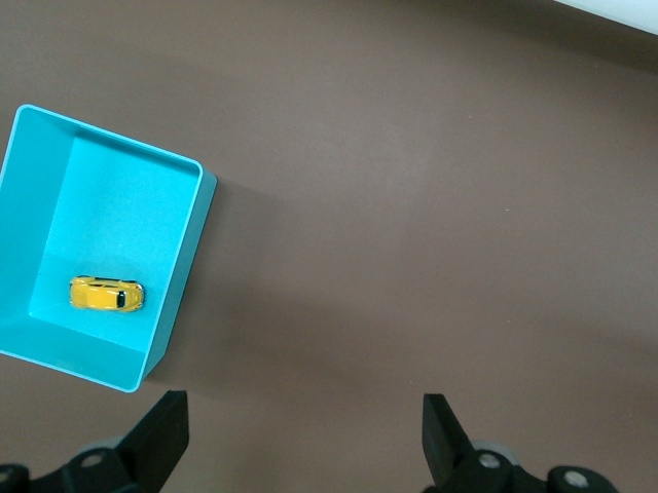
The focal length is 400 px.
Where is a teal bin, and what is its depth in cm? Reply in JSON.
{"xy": [99, 202], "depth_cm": 60.2}
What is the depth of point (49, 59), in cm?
58.5
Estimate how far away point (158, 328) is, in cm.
53.6
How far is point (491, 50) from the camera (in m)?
0.589
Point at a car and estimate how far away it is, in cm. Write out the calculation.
Position in the image: (97, 293)
Opposite edges: (70, 290), (143, 298)
Size in pixels = sqrt((143 - 70)**2 + (298 - 290)**2) = 73 px
True size ~ 10.2 cm
Distance = focal length * true size / size in pixels = 400 * 10.2 / 73 = 55.9 cm
